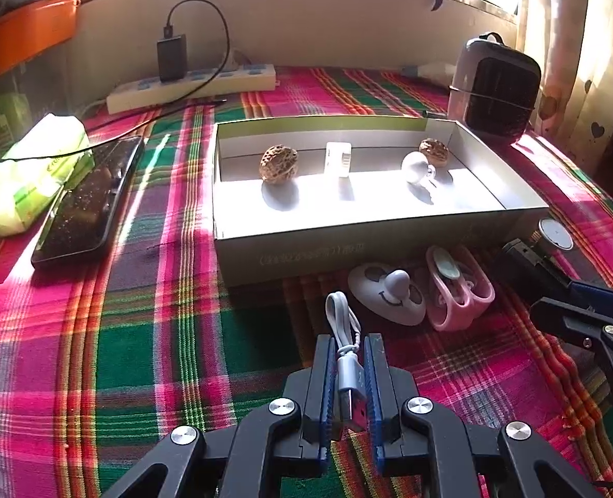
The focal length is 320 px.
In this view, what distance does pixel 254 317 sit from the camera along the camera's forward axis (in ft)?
0.542

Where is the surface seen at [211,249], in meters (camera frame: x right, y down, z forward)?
(-0.061, 0.000, 0.197)

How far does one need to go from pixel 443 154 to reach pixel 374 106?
0.560 feet

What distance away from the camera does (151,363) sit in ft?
0.467

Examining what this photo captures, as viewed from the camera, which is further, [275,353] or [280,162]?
[280,162]

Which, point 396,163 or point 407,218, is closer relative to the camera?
point 407,218

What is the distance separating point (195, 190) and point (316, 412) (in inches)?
8.19

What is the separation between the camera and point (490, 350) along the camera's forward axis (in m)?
0.152

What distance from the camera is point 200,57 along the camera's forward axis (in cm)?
46.7

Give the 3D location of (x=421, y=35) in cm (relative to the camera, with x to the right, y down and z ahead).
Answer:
(21.6, -43.8, 50.9)

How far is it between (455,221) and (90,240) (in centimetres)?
24.2

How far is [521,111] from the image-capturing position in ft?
1.006

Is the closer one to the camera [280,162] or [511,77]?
[280,162]

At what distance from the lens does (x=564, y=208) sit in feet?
0.869

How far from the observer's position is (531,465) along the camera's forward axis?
0.043m

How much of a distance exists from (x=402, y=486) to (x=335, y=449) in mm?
34

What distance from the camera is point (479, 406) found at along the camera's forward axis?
129 mm

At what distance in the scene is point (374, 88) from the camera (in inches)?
18.25

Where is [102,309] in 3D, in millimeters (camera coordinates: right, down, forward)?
(-124, 34, 161)

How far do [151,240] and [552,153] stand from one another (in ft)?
1.782

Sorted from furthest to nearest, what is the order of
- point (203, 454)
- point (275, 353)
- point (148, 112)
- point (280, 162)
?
1. point (148, 112)
2. point (280, 162)
3. point (275, 353)
4. point (203, 454)

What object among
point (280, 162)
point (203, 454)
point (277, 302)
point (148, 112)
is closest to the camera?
point (203, 454)

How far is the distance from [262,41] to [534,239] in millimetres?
524
